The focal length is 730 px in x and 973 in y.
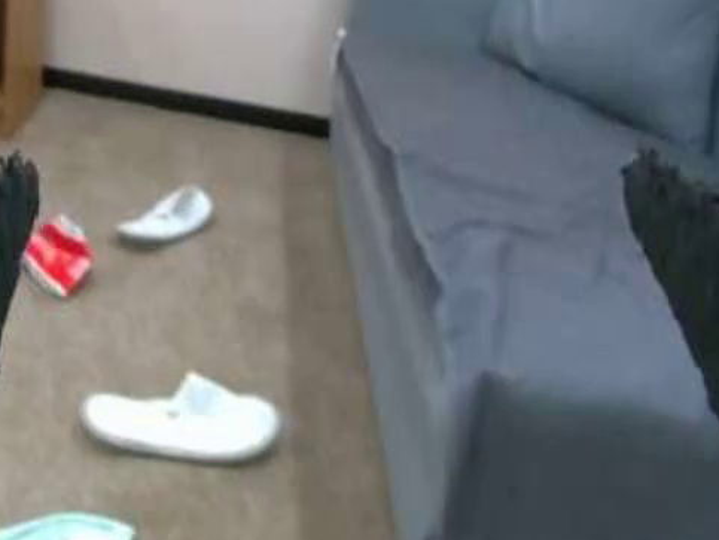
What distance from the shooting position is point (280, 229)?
155.2 centimetres

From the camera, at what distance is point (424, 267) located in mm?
782

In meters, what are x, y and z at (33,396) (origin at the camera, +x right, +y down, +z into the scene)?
(-0.448, 0.131, 0.959)

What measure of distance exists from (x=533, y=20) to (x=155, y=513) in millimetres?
1201

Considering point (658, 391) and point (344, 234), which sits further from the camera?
point (344, 234)

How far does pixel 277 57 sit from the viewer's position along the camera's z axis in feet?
6.549

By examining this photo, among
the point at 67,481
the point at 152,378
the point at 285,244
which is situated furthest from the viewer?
the point at 285,244

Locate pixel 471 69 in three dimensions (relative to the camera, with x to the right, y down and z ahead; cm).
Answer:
(24.1, -33.3, 160.1)

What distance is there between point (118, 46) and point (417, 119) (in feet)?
3.667

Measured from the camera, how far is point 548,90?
1567 mm

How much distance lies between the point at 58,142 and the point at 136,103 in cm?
35.7

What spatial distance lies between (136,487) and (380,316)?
0.374 meters

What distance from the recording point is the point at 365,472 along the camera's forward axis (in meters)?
1.022

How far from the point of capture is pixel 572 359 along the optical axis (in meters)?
0.662

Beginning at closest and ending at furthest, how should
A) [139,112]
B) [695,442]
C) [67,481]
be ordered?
[695,442]
[67,481]
[139,112]

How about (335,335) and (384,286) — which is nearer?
(384,286)

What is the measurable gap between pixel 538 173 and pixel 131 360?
633 millimetres

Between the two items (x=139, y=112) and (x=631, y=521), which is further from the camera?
(x=139, y=112)

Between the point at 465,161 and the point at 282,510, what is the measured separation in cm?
43.4

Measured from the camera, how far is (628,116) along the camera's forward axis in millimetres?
1461

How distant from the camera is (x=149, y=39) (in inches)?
76.09

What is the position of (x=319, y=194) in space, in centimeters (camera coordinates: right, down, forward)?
(-10.2, -14.1, 175.6)

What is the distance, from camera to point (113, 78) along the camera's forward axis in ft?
6.398
